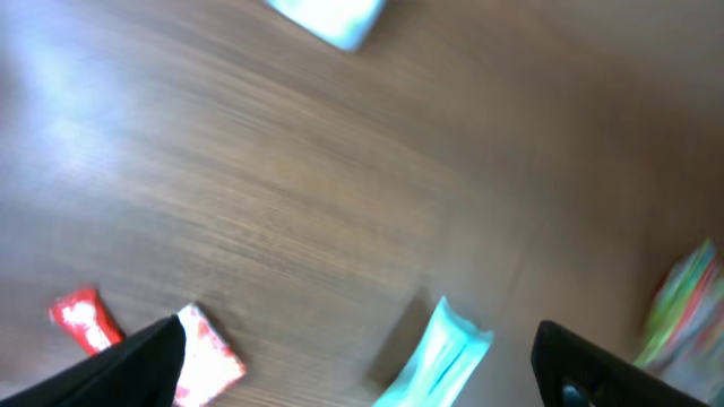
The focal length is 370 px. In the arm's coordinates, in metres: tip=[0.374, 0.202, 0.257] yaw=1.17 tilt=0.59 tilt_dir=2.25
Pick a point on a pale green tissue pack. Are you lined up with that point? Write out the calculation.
Pale green tissue pack: at (454, 346)
Going straight down, the gripper lands at: (275, 260)
Error right in the picture ≈ 0.177 m
Error up in the picture ≈ -0.086 m
Picture right, in the arm's axes = (cos(yaw), sin(yaw)) = (cos(1.17), sin(1.17)) = (0.390, 0.921)
Picture up, in the arm's axes = (-sin(yaw), cos(yaw)) = (-0.921, 0.390)
Move = error right × picture right + error up × picture up = 0.177 × (0.390, 0.921) + (-0.086) × (-0.921, 0.390) = (0.148, 0.129) m
Goal = tip + move = (0.374, 0.202) + (0.148, 0.129) = (0.522, 0.331) m
Length of the move = √(0.148² + 0.129²) = 0.196 m
Lined up (within 0.02 m)? 0.196 ≥ 0.02, so no
